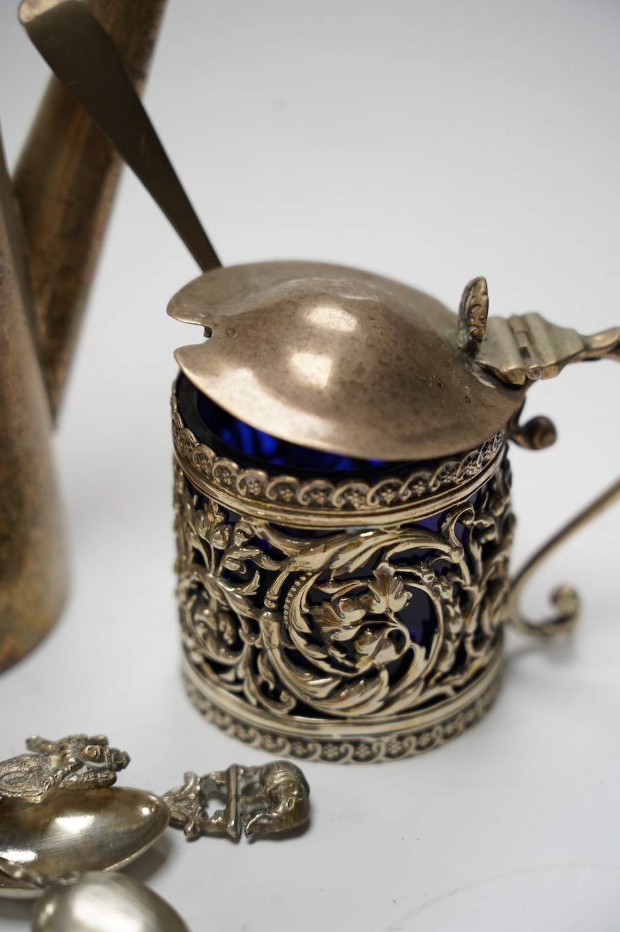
measured depth of the hinged domed lid: 25.9 centimetres.
the hinged domed lid tip-to-tip length: 5.9 centimetres.
